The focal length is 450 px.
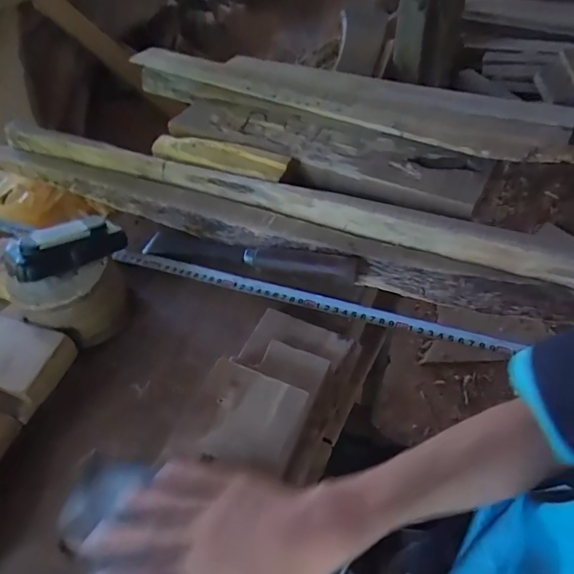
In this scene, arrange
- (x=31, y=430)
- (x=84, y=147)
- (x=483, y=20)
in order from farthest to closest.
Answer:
(x=483, y=20) > (x=84, y=147) > (x=31, y=430)

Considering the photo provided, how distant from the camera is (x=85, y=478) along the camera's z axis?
1.109ft

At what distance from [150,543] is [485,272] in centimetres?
38.9

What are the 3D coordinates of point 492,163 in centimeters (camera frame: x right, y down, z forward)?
(25.2, -15.1, 54.8)

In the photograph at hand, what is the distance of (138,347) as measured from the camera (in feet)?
1.554

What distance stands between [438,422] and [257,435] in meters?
0.959

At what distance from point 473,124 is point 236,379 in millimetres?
459

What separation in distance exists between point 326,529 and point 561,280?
0.345m

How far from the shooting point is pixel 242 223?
0.541 metres

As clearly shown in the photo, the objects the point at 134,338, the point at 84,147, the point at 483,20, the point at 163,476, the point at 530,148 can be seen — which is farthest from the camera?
the point at 483,20

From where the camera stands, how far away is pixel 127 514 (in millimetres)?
309

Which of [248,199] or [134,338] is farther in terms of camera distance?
[248,199]

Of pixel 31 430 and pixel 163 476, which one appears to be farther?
pixel 31 430

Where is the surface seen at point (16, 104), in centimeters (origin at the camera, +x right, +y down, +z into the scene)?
(-101.4, -68.3, 167.8)

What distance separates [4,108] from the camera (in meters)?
1.716

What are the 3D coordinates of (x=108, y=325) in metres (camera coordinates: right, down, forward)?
(-0.186, 0.040, 0.465)

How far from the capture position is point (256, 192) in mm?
559

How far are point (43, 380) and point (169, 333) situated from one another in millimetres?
123

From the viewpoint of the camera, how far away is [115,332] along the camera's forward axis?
0.491 meters

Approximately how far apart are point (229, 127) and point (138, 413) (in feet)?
1.433

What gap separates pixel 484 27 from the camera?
2211mm

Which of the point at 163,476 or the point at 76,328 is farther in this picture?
the point at 76,328

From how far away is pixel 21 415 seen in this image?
408 mm
